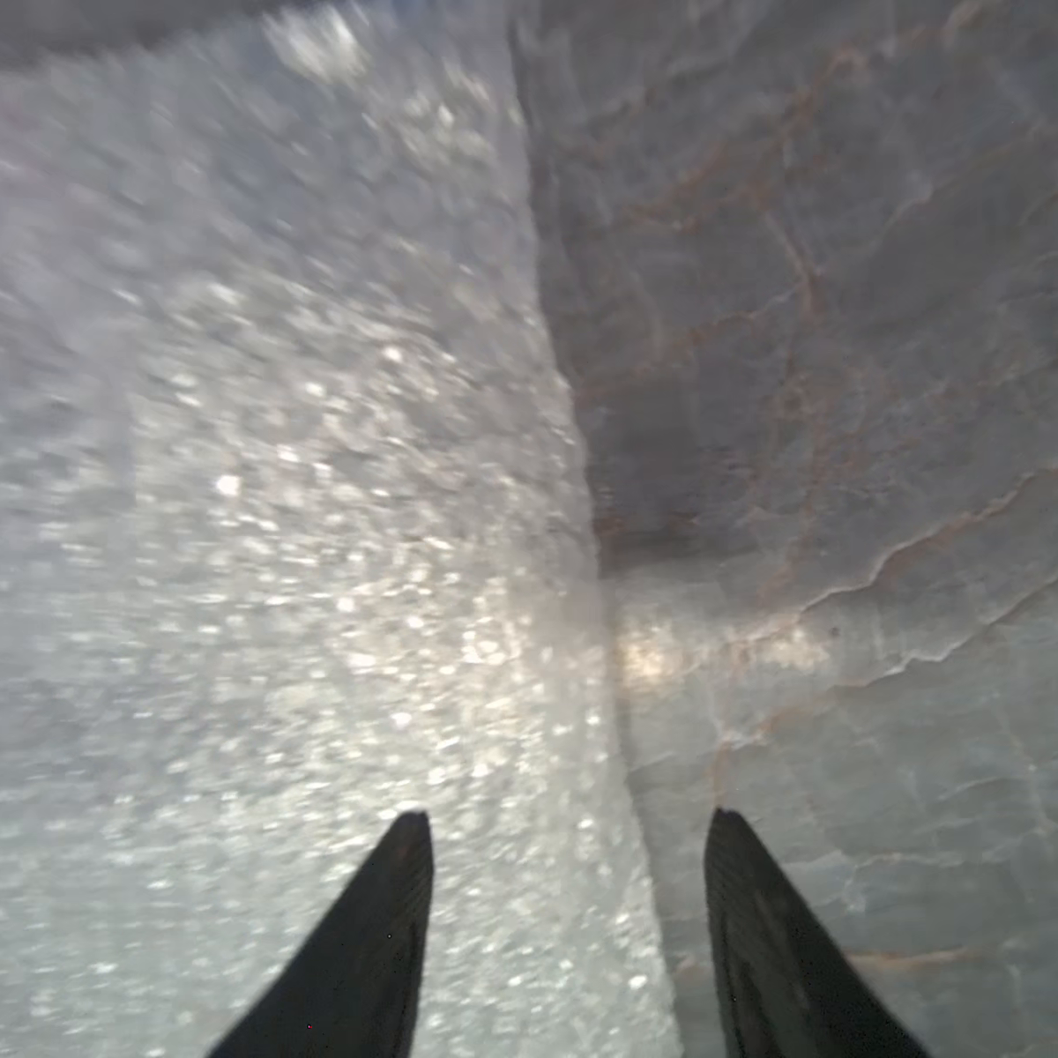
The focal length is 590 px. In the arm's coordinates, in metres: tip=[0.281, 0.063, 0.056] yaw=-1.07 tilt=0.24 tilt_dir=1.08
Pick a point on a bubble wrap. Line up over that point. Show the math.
Bubble wrap: pixel (156, 597)
Going straight down, the gripper lands at: (593, 694)
Offset right in the picture ~ -0.110 m
Offset up in the picture ~ 0.016 m
Picture right, in the arm's axes = (cos(yaw), sin(yaw)) = (cos(-1.07), sin(-1.07)) = (0.480, -0.877)
Picture up, in the arm's axes = (-sin(yaw), cos(yaw)) = (0.877, 0.480)
Move = offset right * picture right + offset up * picture up = -0.110 * (0.480, -0.877) + 0.016 * (0.877, 0.480) = (-0.039, 0.104) m
Target = tip + move = (0.281, 0.063) + (-0.039, 0.104) = (0.242, 0.167) m
Distance to move = sqrt((-0.039)**2 + 0.104**2) = 0.111 m
Already lined up (within 0.02 m)? 0.111 >= 0.02, so no
